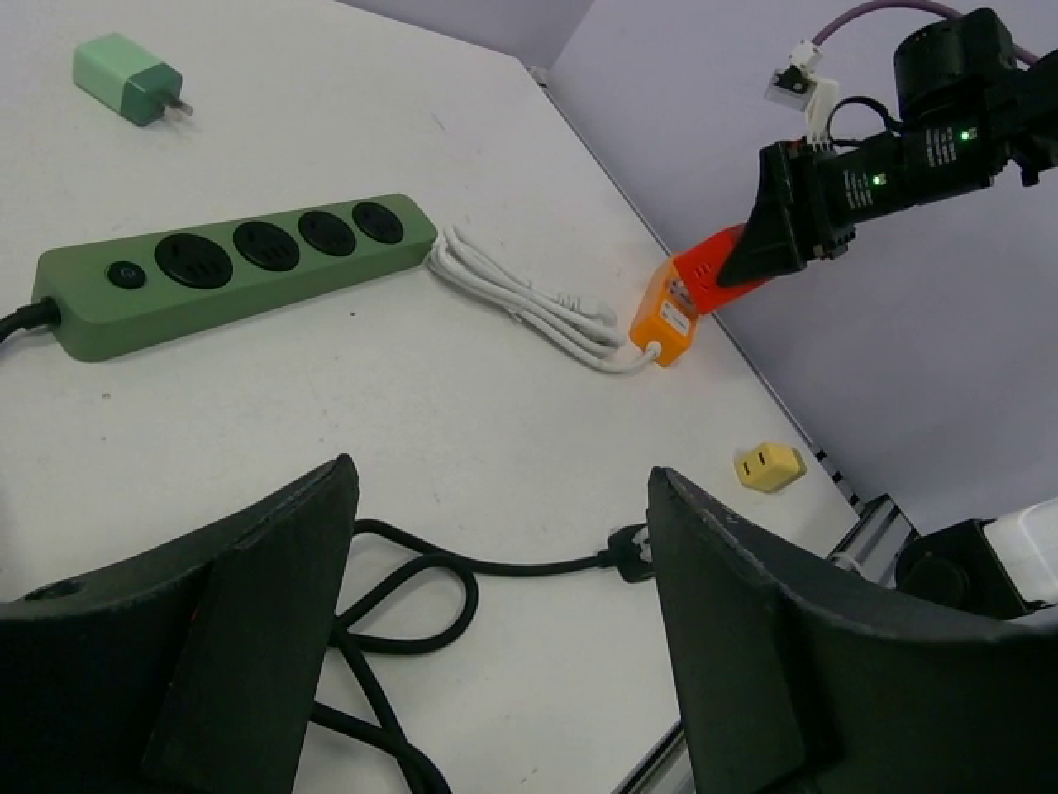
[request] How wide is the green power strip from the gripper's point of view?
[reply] approx. 2.1 inches
